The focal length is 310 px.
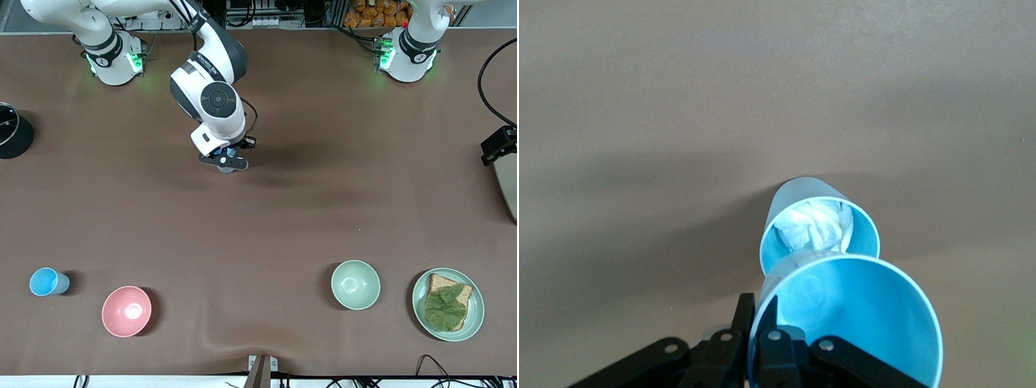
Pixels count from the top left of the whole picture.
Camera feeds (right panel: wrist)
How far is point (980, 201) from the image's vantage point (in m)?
0.274

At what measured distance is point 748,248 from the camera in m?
0.275

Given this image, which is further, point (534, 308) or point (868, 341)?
point (534, 308)

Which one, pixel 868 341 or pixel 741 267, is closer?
pixel 868 341

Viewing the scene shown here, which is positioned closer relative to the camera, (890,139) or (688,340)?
(890,139)

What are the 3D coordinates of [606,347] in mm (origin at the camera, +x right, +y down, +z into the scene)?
(-167, 146, 298)

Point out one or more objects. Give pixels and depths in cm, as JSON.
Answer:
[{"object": "sky-blue cup", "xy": [850, 319], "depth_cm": 18.7}]

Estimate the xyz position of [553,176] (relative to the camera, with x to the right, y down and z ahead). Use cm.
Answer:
(-18.1, -1.5, 24.8)

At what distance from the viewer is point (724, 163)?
9.97 inches

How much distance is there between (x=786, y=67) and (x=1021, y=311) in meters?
0.328

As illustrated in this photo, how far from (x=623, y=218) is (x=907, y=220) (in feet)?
0.805

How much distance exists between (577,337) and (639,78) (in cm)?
24.7

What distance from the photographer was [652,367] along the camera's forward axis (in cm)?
9.9

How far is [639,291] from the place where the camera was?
28.3 cm

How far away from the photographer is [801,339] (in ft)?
0.411

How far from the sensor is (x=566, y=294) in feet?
0.920

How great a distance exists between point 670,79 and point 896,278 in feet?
0.673

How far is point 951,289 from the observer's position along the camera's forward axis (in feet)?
0.983
